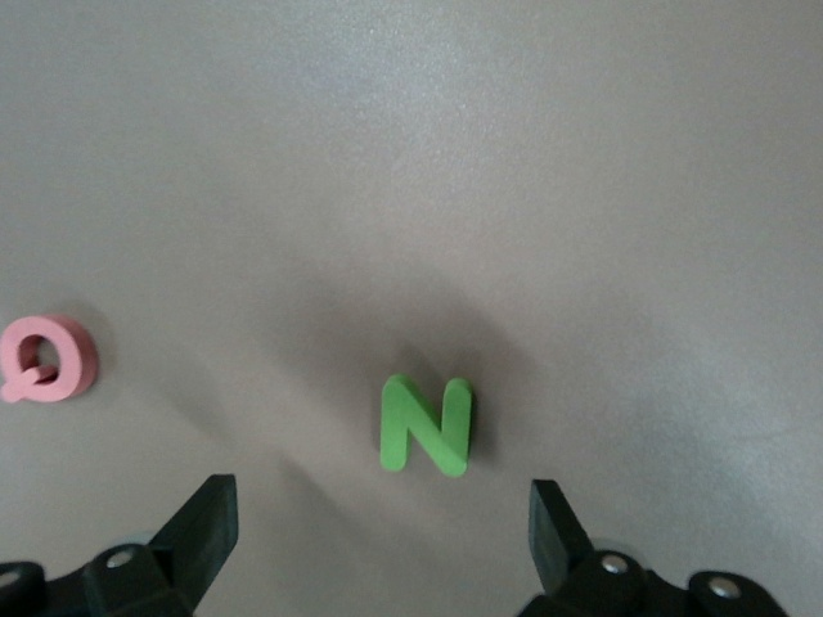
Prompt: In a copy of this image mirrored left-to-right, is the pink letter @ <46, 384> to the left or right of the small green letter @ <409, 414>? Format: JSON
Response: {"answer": "right"}

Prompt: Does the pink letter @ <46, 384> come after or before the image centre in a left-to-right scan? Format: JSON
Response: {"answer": "before"}

